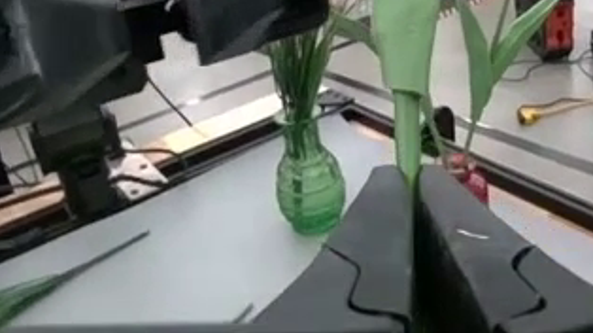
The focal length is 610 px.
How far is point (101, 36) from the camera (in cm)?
15.2
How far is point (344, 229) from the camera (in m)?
0.08
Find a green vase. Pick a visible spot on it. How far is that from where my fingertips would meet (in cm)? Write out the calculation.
Where the fingertips would meet: at (411, 195), depth ~ 10.9 cm
Green vase: at (308, 171), depth ~ 63.7 cm
Forward = object depth - fingertip depth = 63.7 - 10.9 = 52.8 cm
Right of the fingertips ~ -5.5 cm
Down from the fingertips ~ 6.5 cm
Total distance = sqrt(forward**2 + right**2 + down**2) = sqrt(52.8**2 + (-5.5)**2 + 6.5**2) = 53.5 cm
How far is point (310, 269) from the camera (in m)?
0.07
